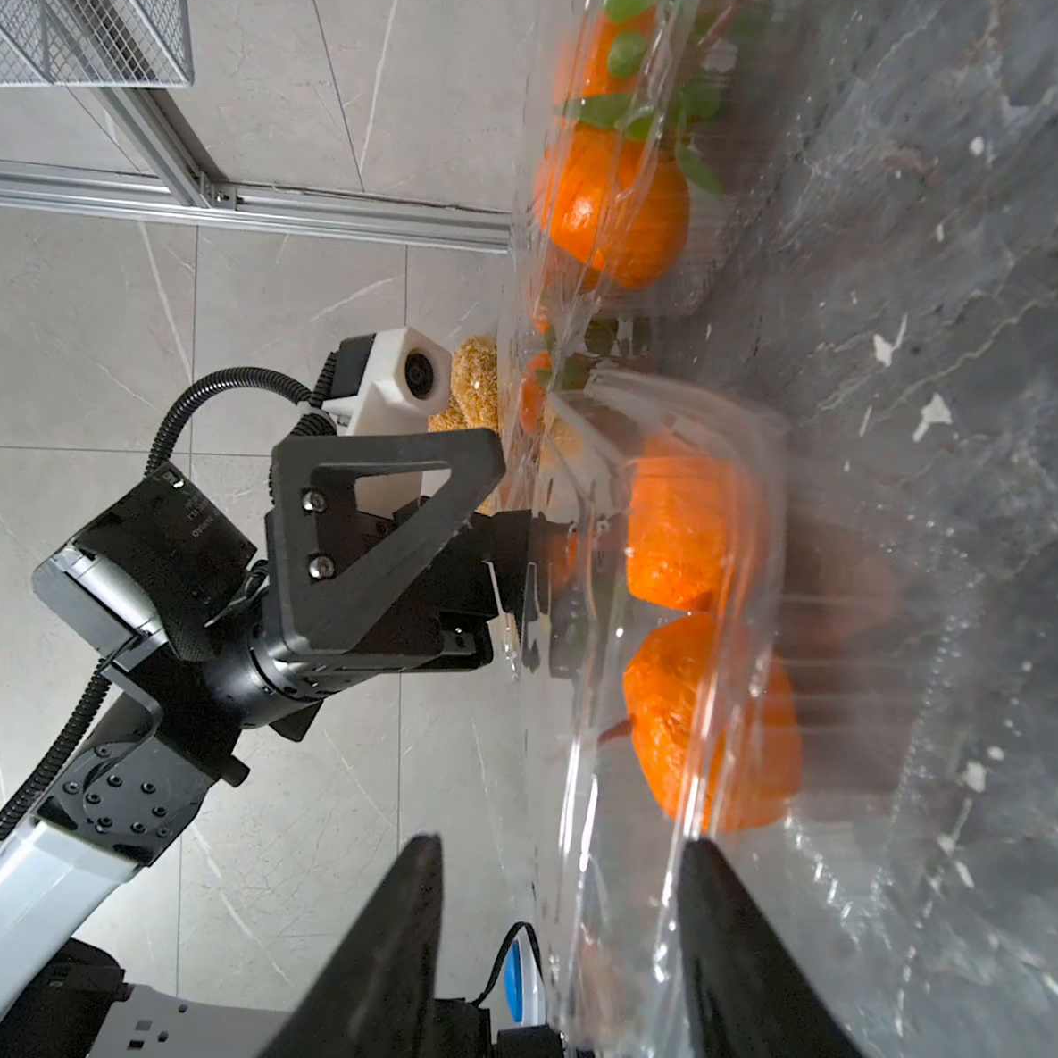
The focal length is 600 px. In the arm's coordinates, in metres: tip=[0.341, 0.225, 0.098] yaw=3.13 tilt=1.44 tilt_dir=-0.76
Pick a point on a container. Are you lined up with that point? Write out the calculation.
Container: at (826, 840)
Where the gripper would land if lowered straight down: (1041, 849)
Error right in the picture ≈ -0.069 m
Error up in the picture ≈ -0.011 m
Picture right, in the arm's axes = (cos(yaw), sin(yaw)) = (cos(3.13), sin(3.13)) = (-1.000, 0.012)
Picture up, in the arm's axes = (-sin(yaw), cos(yaw)) = (-0.012, -1.000)
Move = error right × picture right + error up × picture up = -0.069 × (-1.000, 0.012) + (-0.011) × (-0.012, -1.000) = (0.069, 0.010) m
Goal = tip + move = (0.341, 0.225) + (0.069, 0.010) = (0.410, 0.235) m
Length of the move = √(0.069² + 0.010²) = 0.070 m
Lined up (within 0.02 m)? 0.070 ≥ 0.02, so no
